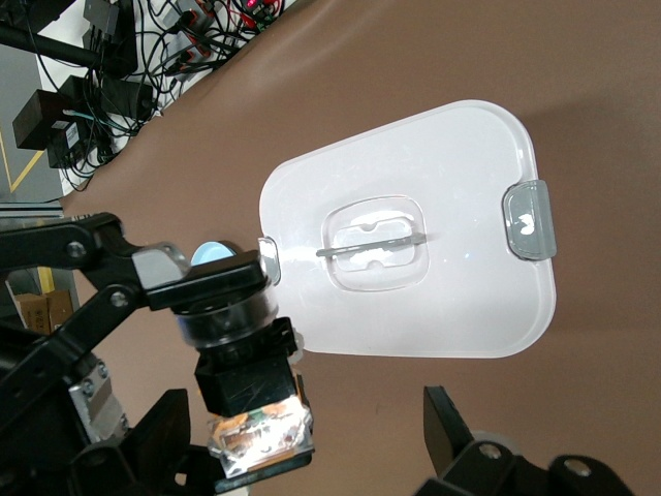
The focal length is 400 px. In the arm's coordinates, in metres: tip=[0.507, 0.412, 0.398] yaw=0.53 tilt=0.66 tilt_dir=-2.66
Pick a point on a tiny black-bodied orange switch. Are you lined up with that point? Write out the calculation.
Tiny black-bodied orange switch: pixel (260, 434)
Going straight down, the gripper lands at: (487, 295)
Error right in the image ≈ -0.035 m
Error up in the image ≈ -0.032 m
Image right, in the arm's axes = (cos(yaw), sin(yaw)) = (cos(0.53), sin(0.53)) = (0.863, 0.506)
Image up, in the arm's axes = (-sin(yaw), cos(yaw)) = (-0.506, 0.863)
Move = error right * image right + error up * image up = -0.035 * (0.863, 0.506) + (-0.032) * (-0.506, 0.863) = (-0.014, -0.045) m
Goal = tip + move = (0.507, 0.412) + (-0.014, -0.045) = (0.493, 0.367) m
Distance to move = sqrt((-0.014)^2 + (-0.045)^2) = 0.047 m
Lined up (within 0.02 m)? 0.047 >= 0.02, so no
